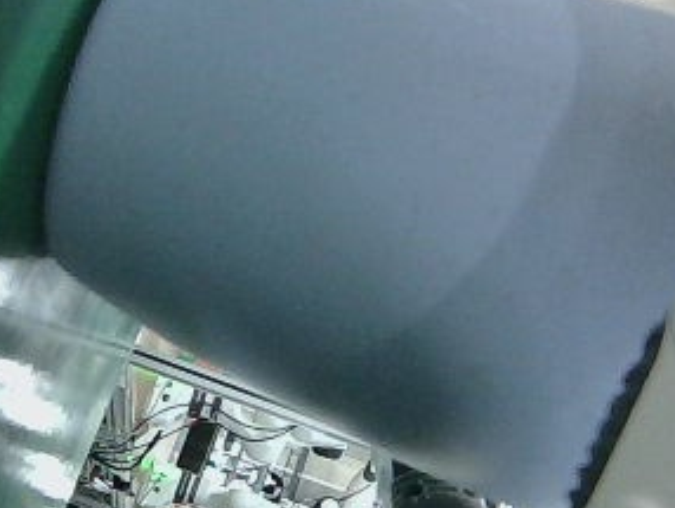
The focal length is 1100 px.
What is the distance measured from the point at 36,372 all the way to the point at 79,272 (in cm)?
3.9

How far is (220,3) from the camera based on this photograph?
131 millimetres

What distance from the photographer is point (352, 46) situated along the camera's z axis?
123 mm

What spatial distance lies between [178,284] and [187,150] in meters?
0.018

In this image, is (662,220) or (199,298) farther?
(199,298)

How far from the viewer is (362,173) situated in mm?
118

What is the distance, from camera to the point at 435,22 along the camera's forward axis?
0.405 ft

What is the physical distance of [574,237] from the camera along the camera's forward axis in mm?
114

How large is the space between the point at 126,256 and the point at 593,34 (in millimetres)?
60

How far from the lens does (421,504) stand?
0.560 ft

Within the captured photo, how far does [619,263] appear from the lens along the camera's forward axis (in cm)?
11.4

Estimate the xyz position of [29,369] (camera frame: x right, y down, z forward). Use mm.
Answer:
(-51, 19, 175)

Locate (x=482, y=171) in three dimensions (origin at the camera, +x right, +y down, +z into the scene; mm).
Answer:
(14, -8, 115)

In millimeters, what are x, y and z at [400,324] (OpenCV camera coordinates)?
(7, 8, 119)

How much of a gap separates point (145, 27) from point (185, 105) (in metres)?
0.012

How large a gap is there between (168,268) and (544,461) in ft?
0.163

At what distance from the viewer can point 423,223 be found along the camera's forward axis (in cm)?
11.6

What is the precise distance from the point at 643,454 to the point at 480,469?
4.9 cm

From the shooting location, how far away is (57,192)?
0.139 meters
